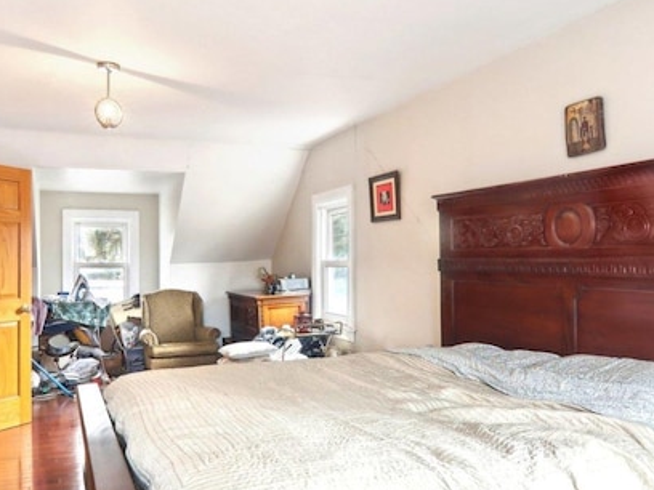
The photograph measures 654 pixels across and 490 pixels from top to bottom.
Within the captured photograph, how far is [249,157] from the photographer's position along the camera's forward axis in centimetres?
563

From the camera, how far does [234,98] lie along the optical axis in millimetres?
4012

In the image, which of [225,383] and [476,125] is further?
[476,125]

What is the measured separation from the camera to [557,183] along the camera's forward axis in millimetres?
2797

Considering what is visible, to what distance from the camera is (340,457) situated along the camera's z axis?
1.51 metres

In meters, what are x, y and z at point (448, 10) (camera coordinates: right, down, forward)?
(0.55, -1.07, 2.68)

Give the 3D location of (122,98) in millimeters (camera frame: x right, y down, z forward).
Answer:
(-1428, -1017, 3924)

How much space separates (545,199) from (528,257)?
1.00ft

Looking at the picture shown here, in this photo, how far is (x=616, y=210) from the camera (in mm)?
2524

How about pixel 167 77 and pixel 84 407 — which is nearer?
pixel 84 407

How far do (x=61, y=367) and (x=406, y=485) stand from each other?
5028mm

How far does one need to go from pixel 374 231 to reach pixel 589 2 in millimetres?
2259

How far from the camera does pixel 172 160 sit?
17.9 feet

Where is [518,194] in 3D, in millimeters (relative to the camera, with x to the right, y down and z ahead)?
(990, -258, 3015)

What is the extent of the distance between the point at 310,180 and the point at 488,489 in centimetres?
457

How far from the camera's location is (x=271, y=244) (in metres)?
6.82

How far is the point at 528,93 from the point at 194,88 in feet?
6.79

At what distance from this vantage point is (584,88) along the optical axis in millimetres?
2801

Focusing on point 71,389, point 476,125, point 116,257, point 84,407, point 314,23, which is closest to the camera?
point 84,407

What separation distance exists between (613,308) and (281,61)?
2152 mm

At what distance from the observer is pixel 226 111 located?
4.34 meters

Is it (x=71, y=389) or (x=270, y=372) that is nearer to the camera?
(x=270, y=372)

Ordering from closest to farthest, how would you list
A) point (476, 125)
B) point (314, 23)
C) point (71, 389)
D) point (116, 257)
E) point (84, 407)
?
point (84, 407) < point (314, 23) < point (476, 125) < point (71, 389) < point (116, 257)
